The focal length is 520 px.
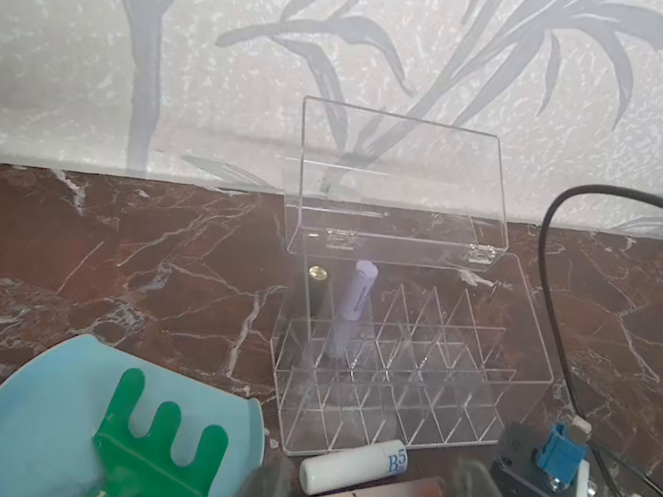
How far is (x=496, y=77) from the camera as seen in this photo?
575mm

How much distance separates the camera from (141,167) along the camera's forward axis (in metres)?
0.540

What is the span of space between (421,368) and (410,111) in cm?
28.2

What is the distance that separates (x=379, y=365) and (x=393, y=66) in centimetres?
29.6

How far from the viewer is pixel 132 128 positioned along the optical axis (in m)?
0.516

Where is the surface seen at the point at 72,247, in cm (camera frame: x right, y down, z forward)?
(-19.8, -0.3, 41.8)

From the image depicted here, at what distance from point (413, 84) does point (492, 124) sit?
124mm

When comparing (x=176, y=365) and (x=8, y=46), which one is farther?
(x=8, y=46)

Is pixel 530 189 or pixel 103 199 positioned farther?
pixel 530 189

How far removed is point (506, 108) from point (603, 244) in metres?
0.237

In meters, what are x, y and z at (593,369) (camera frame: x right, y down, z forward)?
(0.251, 0.106, 0.493)

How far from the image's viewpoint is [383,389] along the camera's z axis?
1.309 feet

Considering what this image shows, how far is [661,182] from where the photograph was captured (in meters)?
0.748

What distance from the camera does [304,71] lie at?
519mm

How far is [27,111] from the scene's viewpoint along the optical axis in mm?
483

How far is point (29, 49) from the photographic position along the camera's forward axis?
0.451 meters

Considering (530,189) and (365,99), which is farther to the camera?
(530,189)

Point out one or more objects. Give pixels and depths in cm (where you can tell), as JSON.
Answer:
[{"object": "blue dustpan", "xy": [28, 457], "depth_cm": 29.9}, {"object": "lilac lipstick", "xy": [352, 304], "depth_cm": 37.6}, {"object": "green rake", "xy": [157, 447], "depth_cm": 30.5}, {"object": "clear organizer", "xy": [398, 359]}]
